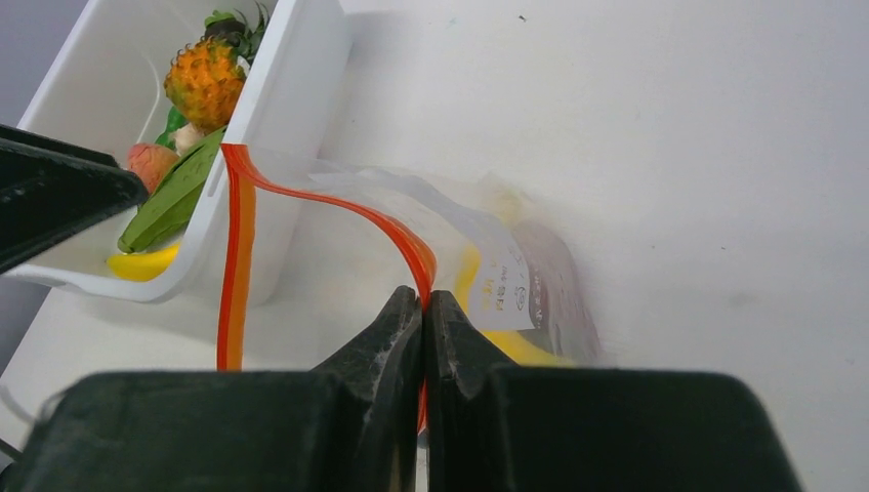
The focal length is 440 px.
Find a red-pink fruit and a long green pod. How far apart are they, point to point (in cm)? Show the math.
Red-pink fruit: pixel (152, 158), depth ≈ 52.1 cm
Long green pod: pixel (164, 214), depth ≈ 50.6 cm
Difference in the image plane ≈ 7.2 cm
Depth difference = 52.1 - 50.6 = 1.5 cm
Straight-line distance = √(difference in the image plane² + depth difference²) = √(7.2² + 1.5²) = 7.4 cm
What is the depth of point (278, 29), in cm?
39.3
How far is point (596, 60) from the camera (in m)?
0.449
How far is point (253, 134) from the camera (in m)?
0.374
